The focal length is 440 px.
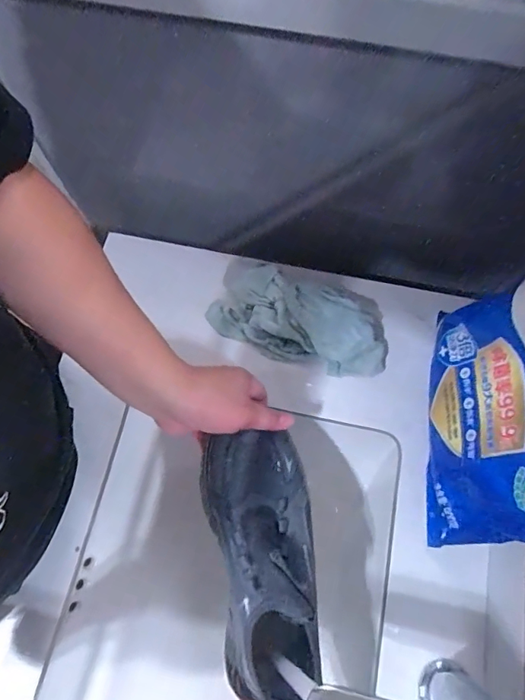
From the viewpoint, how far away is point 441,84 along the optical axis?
32.1 centimetres

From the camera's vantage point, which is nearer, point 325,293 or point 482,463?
point 482,463

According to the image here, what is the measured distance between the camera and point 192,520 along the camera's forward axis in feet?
1.75

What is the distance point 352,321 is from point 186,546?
1.097ft

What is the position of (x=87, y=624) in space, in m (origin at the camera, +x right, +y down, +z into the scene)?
(-0.184, 0.289, 0.461)

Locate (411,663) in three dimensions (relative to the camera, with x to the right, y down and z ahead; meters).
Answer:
(0.134, 0.283, 0.394)

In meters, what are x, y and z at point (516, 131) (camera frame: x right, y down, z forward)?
(0.211, -0.182, 0.363)

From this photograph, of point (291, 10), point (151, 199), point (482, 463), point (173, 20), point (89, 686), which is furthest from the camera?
point (151, 199)

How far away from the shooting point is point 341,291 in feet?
1.60

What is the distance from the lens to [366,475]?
1.667ft

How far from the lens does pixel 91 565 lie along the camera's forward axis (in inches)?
18.38

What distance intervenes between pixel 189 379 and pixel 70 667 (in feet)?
1.07

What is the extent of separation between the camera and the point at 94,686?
0.45m

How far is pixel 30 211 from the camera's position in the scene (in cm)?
30.8

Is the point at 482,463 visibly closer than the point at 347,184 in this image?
Yes

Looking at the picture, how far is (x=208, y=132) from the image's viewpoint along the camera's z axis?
489 mm

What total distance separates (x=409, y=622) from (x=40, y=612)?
0.35m

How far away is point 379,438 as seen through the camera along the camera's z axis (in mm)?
473

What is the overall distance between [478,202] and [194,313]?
33.1cm

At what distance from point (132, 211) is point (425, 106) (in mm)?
453

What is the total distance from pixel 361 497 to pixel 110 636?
316 mm

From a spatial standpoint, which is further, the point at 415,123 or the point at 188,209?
the point at 188,209

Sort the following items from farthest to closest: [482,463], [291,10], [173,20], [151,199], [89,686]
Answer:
[151,199], [89,686], [482,463], [173,20], [291,10]
